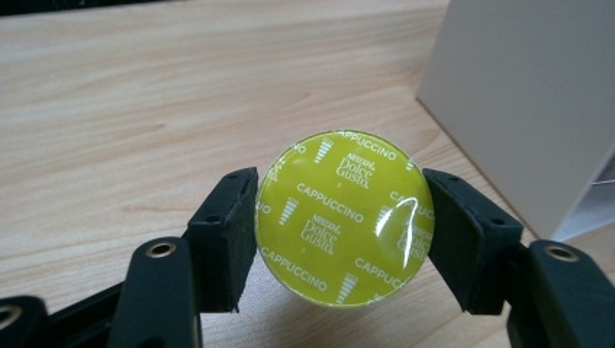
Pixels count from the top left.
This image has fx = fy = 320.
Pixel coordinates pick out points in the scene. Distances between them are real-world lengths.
Going straight from point [280, 241] to point [350, 170] covers 2.7 centimeters.
Between point [245, 73] and point [350, 170], the lens is nearest to point [350, 170].
In this image, the depth of point [480, 22] is roughly 16.1 centimeters.
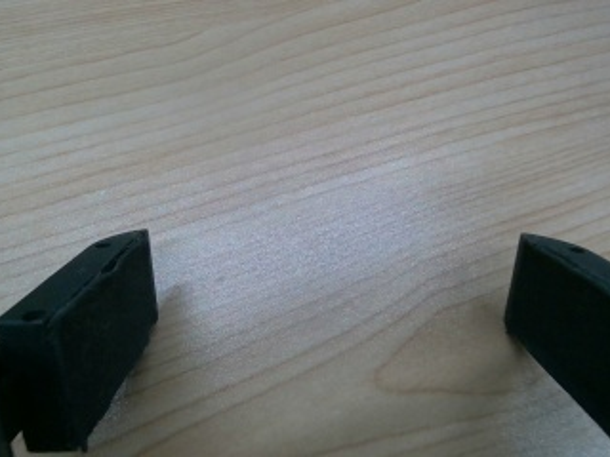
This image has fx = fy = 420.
Going straight from point [313, 419] to point [52, 231] covers 8.3 centimeters.
Between point [223, 218] and point [576, 23], the lens is nearest to point [223, 218].
In this image, the depth of point [441, 391] is roughly 9.4 centimeters.
